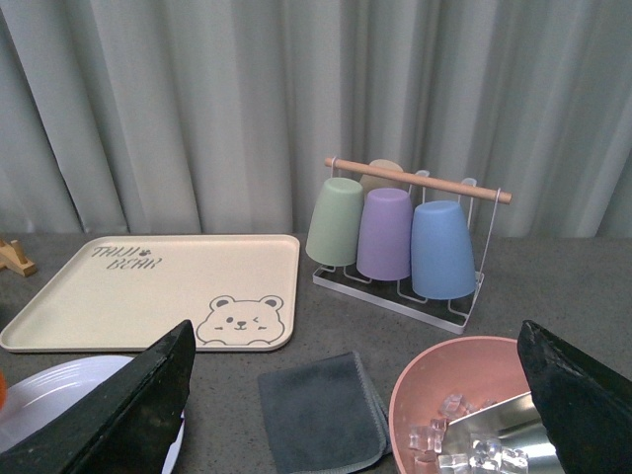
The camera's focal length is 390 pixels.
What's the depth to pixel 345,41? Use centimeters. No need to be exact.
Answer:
Roughly 59 cm
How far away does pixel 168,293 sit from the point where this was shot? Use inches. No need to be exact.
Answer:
Roughly 24 in
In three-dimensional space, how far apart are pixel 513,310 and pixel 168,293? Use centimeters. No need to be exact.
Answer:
Roughly 51 cm
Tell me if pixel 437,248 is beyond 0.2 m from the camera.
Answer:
Yes
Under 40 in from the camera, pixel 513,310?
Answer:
Yes
